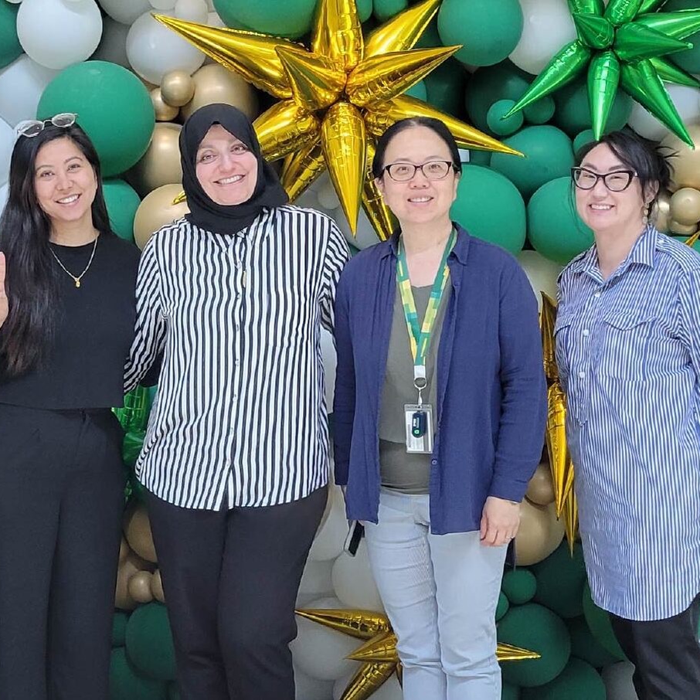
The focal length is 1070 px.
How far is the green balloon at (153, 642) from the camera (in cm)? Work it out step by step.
Edges: (150, 603), (162, 682)
Physical span ≈ 20.9 cm
Span in the image = √((162 − 150)² + (682 − 603)²) = 80 px
Depth = focal length × physical span / span in the image = 1070 × 20.9 / 80 = 279.5 cm
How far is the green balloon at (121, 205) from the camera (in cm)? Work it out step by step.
Edges: (116, 178), (131, 240)
Physical span ≈ 16.1 cm
Span in the image = √((131 − 116)² + (240 − 178)²) = 64 px
Depth = focal length × physical span / span in the image = 1070 × 16.1 / 64 = 269.2 cm
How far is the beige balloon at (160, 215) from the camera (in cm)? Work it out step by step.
Edges: (133, 231), (183, 191)
Physical span ≈ 15.6 cm
Span in the image = √((183 − 133)² + (231 − 191)²) = 64 px
Depth = focal length × physical span / span in the image = 1070 × 15.6 / 64 = 260.8 cm
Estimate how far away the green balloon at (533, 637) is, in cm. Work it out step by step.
Edges: (534, 603), (534, 687)
Physical span ≈ 21.5 cm
Span in the image = 687 − 603 = 84 px
Depth = focal length × physical span / span in the image = 1070 × 21.5 / 84 = 273.9 cm
